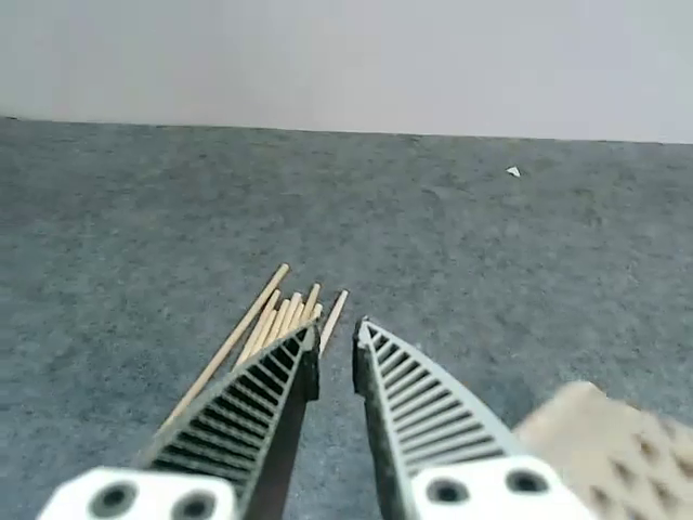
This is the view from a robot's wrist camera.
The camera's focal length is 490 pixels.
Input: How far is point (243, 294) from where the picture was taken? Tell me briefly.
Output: In camera coordinates, point (243, 294) has a depth of 36.1 cm.
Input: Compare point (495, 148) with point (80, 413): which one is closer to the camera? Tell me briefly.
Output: In the comparison between point (495, 148) and point (80, 413), the closer to the camera is point (80, 413).
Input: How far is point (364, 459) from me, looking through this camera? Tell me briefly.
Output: The distance from the camera to point (364, 459) is 28.5 cm.
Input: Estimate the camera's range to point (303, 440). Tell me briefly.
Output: Point (303, 440) has a depth from the camera of 29.4 cm.
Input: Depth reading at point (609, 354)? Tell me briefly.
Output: Relative to the camera, point (609, 354) sits at a depth of 31.8 cm.
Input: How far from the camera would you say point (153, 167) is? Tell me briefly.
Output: The range from the camera to point (153, 167) is 45.2 cm.
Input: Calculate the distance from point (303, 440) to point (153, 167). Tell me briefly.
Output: Measured point to point, point (303, 440) and point (153, 167) are 29.3 cm apart.
